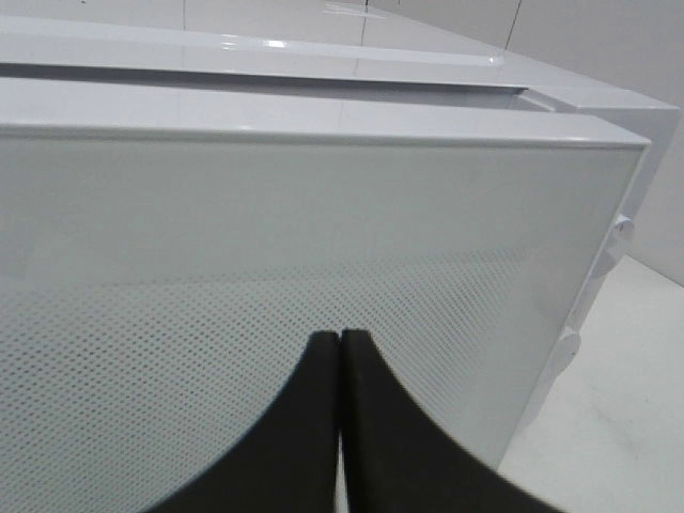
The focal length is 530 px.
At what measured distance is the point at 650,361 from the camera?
47.1 cm

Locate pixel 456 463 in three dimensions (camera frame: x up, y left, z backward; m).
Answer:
(-0.030, -0.015, -0.069)

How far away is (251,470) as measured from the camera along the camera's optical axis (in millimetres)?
67

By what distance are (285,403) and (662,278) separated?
637 millimetres

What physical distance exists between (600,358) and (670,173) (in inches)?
9.82

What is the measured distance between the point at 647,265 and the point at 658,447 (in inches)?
11.58

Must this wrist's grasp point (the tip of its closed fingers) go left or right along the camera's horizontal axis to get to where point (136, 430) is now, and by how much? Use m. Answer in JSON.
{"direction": "left", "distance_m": 0.059}

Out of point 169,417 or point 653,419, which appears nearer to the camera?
point 169,417

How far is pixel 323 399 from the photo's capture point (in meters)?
0.087

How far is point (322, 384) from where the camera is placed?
9.2 cm

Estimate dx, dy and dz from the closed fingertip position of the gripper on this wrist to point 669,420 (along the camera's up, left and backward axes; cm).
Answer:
(-11.2, -25.4, -28.8)

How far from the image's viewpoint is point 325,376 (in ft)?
0.309

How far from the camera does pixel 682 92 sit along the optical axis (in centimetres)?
54.9

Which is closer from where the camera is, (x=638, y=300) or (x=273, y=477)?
(x=273, y=477)

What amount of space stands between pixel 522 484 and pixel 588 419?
92 mm

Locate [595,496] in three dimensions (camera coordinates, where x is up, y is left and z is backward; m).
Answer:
(-0.170, -0.165, -0.343)

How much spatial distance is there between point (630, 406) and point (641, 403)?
0.52 inches

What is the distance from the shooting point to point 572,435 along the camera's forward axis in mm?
385

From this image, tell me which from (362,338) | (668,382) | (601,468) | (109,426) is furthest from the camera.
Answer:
(668,382)

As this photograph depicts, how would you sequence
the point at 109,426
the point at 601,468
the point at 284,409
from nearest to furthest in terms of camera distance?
the point at 284,409 < the point at 109,426 < the point at 601,468

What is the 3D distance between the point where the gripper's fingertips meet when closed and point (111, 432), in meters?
0.075

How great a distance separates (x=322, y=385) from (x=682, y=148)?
0.614m

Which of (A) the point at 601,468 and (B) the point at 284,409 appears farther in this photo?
(A) the point at 601,468

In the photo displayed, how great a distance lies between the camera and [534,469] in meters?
0.356

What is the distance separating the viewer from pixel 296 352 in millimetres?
165

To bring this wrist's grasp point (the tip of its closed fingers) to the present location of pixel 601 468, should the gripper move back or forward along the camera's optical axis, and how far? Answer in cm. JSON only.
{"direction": "forward", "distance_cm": 24.1}

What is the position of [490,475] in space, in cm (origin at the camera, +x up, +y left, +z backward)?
(-3.0, -1.9, -6.6)
